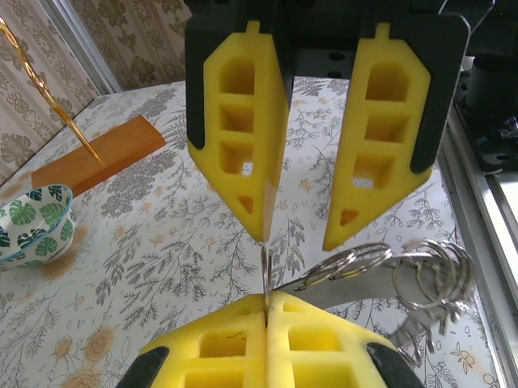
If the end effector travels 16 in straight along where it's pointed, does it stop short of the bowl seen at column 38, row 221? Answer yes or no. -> no
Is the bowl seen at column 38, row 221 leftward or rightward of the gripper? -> left
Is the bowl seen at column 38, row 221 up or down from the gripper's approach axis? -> down
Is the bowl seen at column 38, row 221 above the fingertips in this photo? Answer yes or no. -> yes
